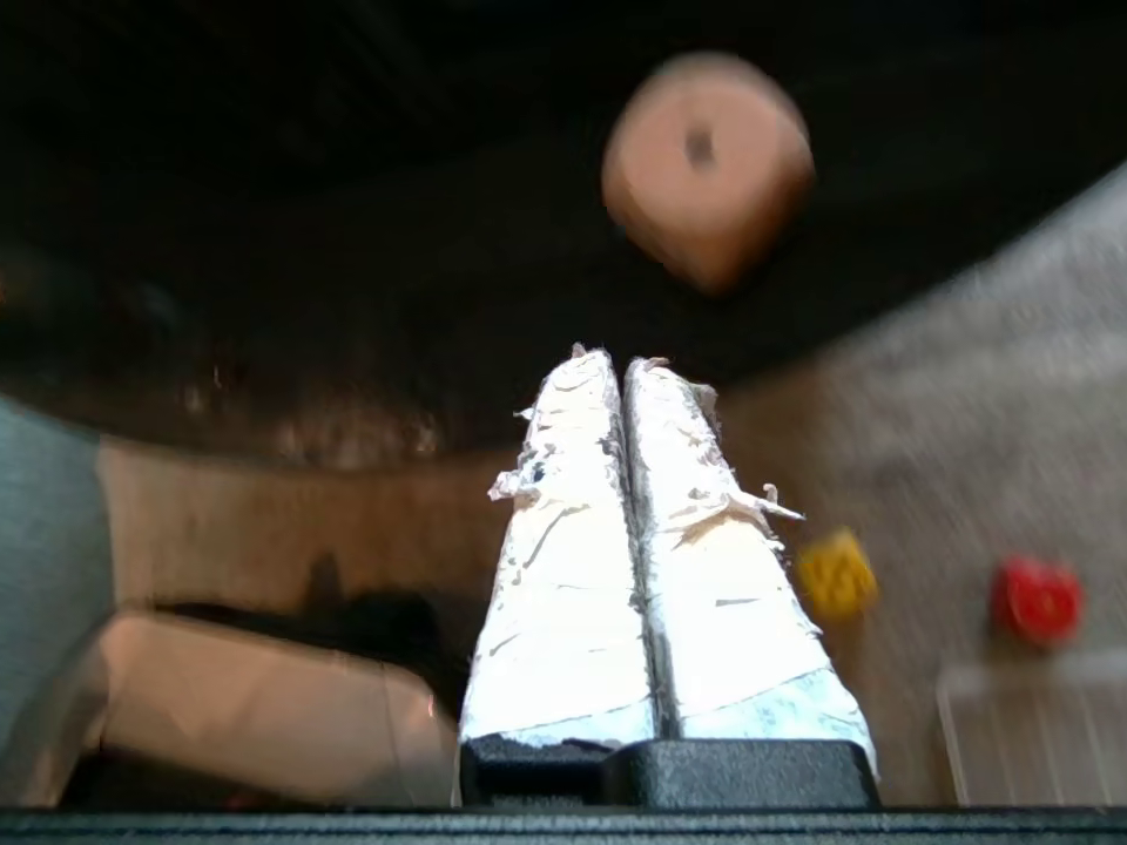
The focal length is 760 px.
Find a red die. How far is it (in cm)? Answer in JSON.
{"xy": [1037, 601], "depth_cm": 60.0}
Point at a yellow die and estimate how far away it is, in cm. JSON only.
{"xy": [837, 572], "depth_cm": 64.2}
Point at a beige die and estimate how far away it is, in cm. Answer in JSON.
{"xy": [706, 164], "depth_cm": 23.4}
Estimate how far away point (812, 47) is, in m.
0.278
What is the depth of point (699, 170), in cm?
23.4
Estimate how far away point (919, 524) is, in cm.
65.4
